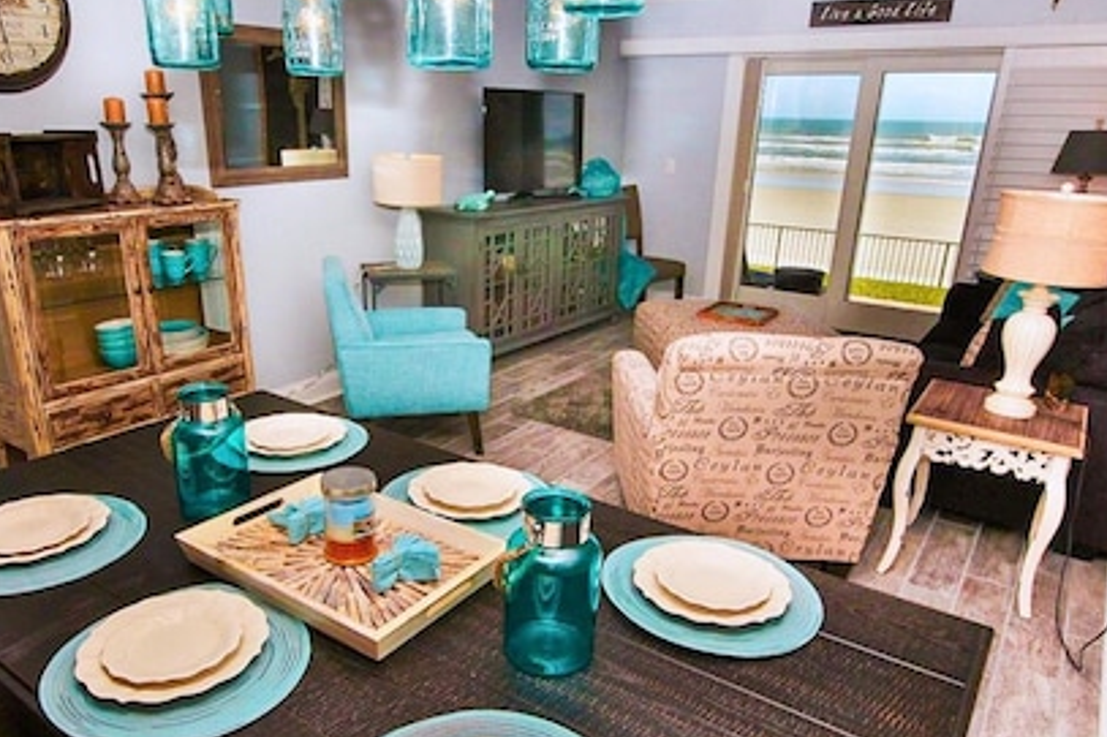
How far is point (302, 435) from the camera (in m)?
1.777
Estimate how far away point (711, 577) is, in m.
1.213
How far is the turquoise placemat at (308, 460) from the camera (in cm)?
168.2
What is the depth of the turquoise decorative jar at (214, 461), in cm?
142.7
